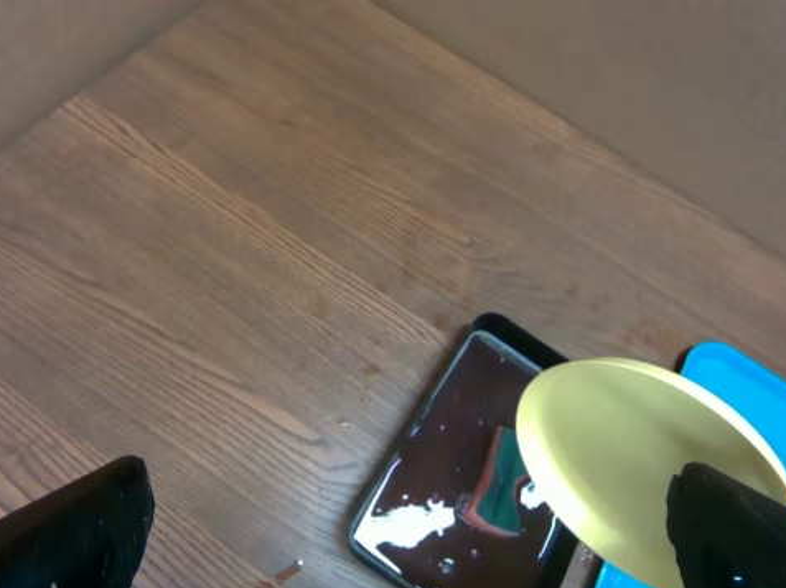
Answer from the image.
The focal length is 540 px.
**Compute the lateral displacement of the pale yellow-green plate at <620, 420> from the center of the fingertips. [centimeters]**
Right: 13.6 centimeters

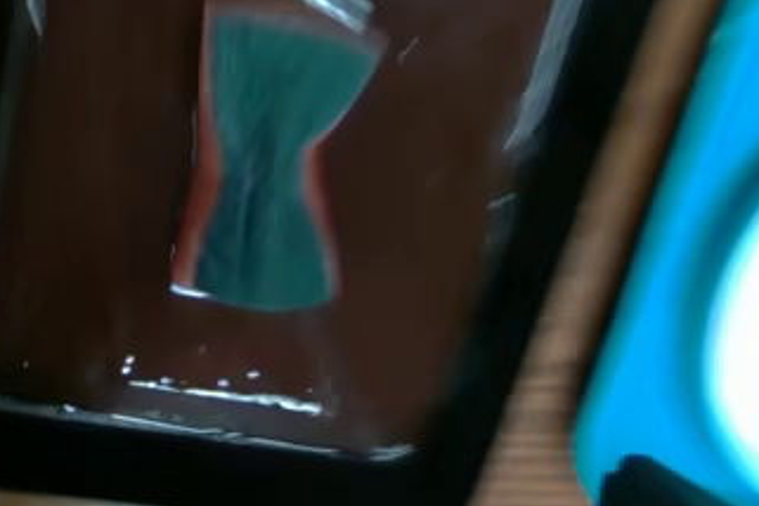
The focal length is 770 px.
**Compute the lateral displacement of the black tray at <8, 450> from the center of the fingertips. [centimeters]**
Left: 8.9 centimeters

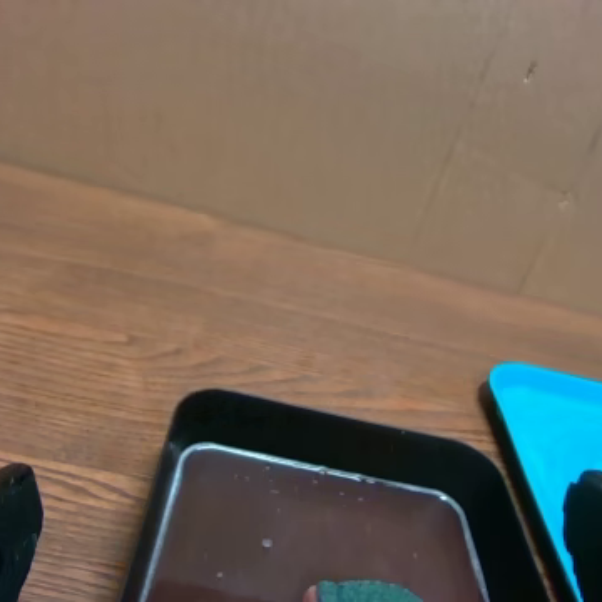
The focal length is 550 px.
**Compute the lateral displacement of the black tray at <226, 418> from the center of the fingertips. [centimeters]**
Left: 4.4 centimeters

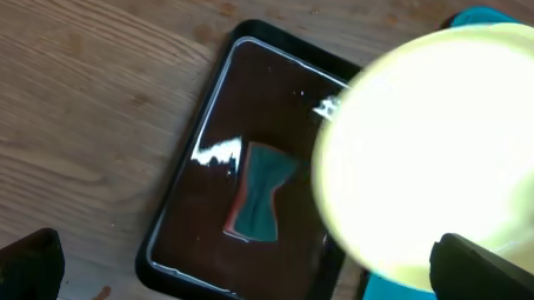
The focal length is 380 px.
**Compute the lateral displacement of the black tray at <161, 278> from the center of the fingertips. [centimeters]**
Left: 8.4 centimeters

